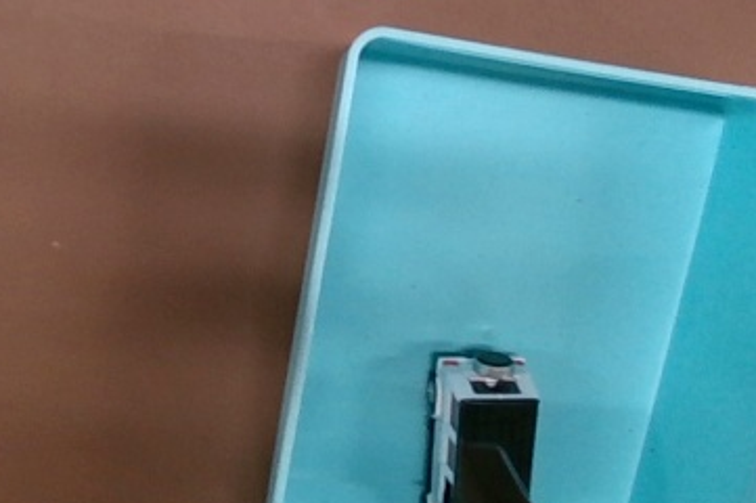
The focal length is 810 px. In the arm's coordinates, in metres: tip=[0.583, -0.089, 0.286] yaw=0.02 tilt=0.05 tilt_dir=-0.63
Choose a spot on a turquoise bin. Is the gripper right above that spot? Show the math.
Turquoise bin: at (637, 229)
Where the gripper would land: (234, 199)
Error right in the image: about 0.231 m
Error up in the image: about -0.024 m
Image right, in the arm's axes = (cos(yaw), sin(yaw)) = (cos(0.02), sin(0.02)) = (1.000, 0.020)
Image up, in the arm's axes = (-sin(yaw), cos(yaw)) = (-0.020, 1.000)
Move = error right * image right + error up * image up = 0.231 * (1.000, 0.020) + (-0.024) * (-0.020, 1.000) = (0.231, -0.019) m
Target = tip + move = (0.583, -0.089) + (0.231, -0.019) = (0.814, -0.108) m
Distance to move = sqrt(0.231^2 + (-0.019)^2) = 0.232 m
Lined up (within 0.02 m)? 0.232 >= 0.02, so no
